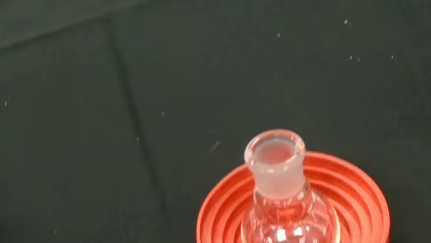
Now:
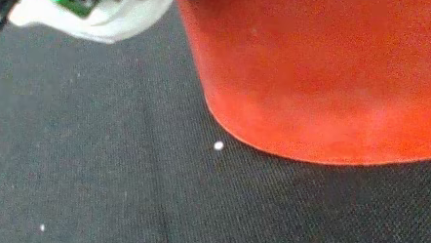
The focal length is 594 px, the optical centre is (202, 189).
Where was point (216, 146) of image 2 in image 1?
out of view
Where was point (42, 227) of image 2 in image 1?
out of view
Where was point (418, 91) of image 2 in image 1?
out of view
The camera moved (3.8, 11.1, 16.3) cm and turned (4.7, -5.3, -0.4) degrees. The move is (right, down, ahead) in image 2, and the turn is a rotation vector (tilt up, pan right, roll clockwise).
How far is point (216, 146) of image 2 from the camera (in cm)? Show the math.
Same point in image 1: out of view, so can't triangulate
Depth ≈ 14.5 cm
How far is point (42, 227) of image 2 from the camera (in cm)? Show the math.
Same point in image 1: out of view, so can't triangulate
Depth ≈ 14.0 cm
